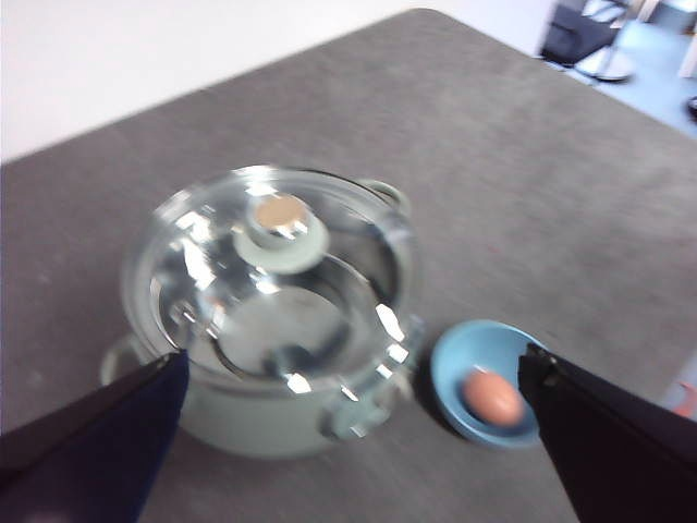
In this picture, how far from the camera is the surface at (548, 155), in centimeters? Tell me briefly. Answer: About 74.8 centimeters from the camera.
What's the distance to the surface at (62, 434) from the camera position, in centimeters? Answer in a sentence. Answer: The depth is 8.6 centimeters.
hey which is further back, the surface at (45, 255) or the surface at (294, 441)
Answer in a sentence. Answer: The surface at (45, 255) is the more distant one.
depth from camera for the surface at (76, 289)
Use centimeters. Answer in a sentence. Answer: It's roughly 54.3 centimeters from the lens.
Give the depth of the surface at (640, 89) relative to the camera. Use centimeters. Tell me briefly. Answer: Somewhere near 238.1 centimeters.
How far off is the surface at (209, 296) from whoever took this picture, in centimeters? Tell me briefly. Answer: Somewhere near 46.3 centimeters.
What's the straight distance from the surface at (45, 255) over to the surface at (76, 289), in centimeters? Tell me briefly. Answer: Around 6.9 centimeters.
